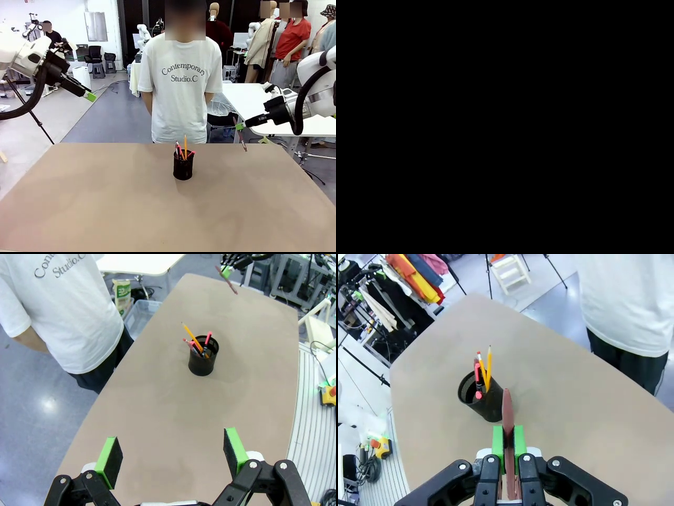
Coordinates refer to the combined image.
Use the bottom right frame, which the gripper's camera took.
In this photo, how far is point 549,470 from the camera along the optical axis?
0.096 m

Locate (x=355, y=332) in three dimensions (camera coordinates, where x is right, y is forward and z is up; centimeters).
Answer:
(-377.8, 360.5, 131.3)

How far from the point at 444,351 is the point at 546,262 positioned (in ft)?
10.080

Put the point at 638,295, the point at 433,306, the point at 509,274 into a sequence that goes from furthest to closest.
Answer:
the point at 433,306, the point at 509,274, the point at 638,295

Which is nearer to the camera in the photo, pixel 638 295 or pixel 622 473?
pixel 622 473

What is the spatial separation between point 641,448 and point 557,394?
0.692ft

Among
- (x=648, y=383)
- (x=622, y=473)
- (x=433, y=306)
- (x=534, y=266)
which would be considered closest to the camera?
(x=622, y=473)

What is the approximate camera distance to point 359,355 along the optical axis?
64.28 inches

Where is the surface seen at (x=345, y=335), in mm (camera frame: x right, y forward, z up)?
(-942, 799, 287)

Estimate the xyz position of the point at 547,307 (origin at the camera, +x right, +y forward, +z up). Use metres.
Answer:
(0.490, 2.114, 0.922)

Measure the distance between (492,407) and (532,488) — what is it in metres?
0.314

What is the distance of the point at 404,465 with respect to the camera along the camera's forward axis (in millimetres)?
488

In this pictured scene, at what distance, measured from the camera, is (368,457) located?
0.761 meters

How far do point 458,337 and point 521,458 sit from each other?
2.210ft

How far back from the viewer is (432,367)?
0.680 metres

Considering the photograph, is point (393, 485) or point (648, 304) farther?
point (393, 485)

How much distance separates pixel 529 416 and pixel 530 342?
0.220m

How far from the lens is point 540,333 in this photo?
0.525 meters

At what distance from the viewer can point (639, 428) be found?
0.934ft

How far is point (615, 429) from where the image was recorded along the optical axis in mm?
308

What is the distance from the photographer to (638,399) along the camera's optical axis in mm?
311

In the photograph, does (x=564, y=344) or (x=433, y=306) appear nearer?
(x=564, y=344)

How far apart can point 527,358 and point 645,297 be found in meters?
0.352
